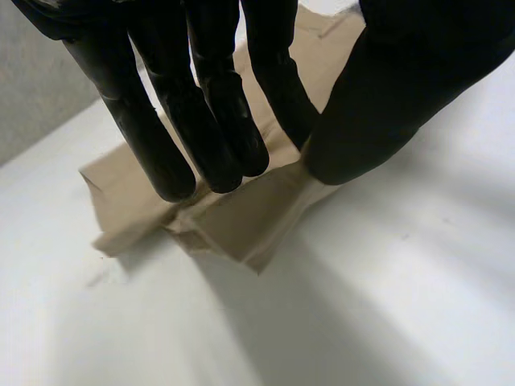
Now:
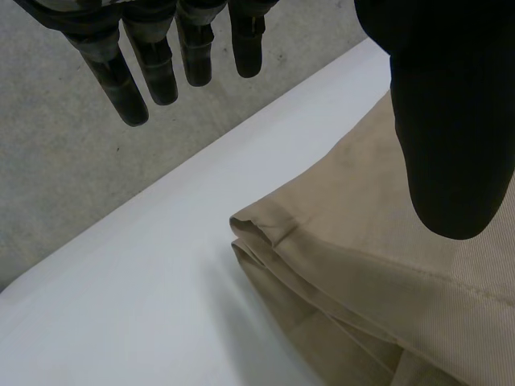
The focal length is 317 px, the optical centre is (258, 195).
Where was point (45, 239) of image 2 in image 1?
[0, 149]
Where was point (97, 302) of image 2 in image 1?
[67, 193]
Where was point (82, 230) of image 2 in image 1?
[35, 141]
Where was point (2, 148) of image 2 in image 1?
out of view
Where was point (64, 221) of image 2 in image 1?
[16, 133]
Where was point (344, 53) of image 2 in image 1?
out of view
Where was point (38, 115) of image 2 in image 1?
out of view
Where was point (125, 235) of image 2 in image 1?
[80, 144]
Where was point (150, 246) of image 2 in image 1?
[103, 153]
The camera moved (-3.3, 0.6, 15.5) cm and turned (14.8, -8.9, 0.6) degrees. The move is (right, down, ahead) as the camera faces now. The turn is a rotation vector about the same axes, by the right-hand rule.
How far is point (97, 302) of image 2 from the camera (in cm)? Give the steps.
Same point in image 1: (67, 193)
Lens distortion: small
With the camera's turn undone = (67, 193) rotated by (-14.8, 8.9, -0.6) degrees = (125, 275)
Disparity in x = 125 - 97 = 28 px
Pixels from centre = 125 - 258 = -133 px
Depth = (focal length * move right - pixels from centre * move ahead) / disparity = (317 * (-3.3) - (-133) * 15.5) / 28 = (-1046.1 - (-2061.5)) / 28 = 1015.4 / 28 = 36.3 cm
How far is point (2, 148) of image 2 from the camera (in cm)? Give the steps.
Same point in image 1: out of view, so can't triangulate
Depth: about 57.6 cm
